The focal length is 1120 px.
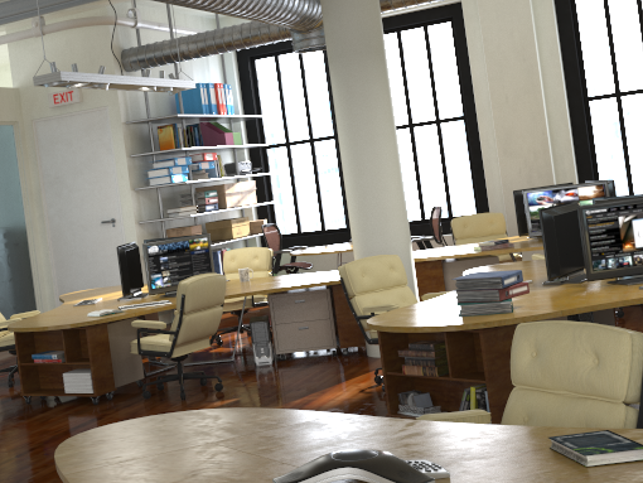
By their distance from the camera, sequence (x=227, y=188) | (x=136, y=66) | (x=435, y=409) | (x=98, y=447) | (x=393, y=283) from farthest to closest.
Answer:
(x=227, y=188) > (x=136, y=66) > (x=393, y=283) > (x=435, y=409) > (x=98, y=447)

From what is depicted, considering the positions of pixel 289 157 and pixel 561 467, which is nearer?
pixel 561 467

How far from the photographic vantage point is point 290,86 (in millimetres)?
23653

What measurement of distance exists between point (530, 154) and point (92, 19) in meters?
6.37

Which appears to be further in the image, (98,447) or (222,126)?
(222,126)

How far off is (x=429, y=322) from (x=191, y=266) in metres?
4.27

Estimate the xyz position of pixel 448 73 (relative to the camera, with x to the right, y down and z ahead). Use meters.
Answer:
(2.42, -3.36, 23.78)

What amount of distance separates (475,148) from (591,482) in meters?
13.9

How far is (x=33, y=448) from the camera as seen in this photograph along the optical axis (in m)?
8.04

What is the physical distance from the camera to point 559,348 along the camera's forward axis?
4.80 metres

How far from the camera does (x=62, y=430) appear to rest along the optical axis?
860 centimetres

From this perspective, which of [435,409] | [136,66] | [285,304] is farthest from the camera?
[136,66]

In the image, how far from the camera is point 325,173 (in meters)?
23.8

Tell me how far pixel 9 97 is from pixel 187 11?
3.31 m

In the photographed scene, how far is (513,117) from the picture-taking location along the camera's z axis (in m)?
16.6

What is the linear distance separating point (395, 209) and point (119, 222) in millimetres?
5244

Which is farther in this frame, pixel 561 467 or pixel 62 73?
pixel 62 73

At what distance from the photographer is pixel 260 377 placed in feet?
33.8

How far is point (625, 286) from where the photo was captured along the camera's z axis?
8150mm

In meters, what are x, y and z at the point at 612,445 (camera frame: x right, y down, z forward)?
(0.85, 0.62, 3.81)

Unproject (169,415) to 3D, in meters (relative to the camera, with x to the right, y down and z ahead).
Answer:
(-0.66, 0.78, 5.03)

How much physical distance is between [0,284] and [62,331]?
5.11 meters

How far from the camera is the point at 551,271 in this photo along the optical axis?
8510 mm
